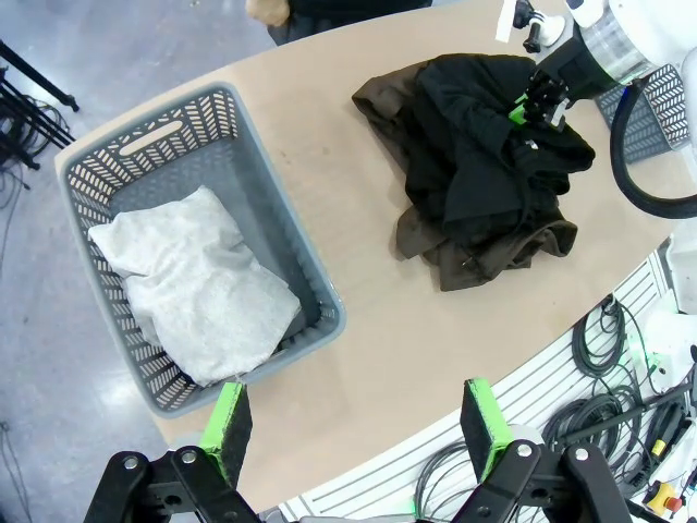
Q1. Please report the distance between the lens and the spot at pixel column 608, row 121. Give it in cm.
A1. 62.3 centimetres.

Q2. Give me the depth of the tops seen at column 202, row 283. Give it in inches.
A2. 14.5 inches.

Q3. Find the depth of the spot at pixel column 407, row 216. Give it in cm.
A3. 51.5 centimetres.

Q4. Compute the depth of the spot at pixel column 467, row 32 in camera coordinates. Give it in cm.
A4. 59.2 centimetres.

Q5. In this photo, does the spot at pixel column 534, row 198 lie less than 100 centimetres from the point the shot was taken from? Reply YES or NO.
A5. YES.

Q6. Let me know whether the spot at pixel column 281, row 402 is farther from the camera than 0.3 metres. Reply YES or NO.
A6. YES.

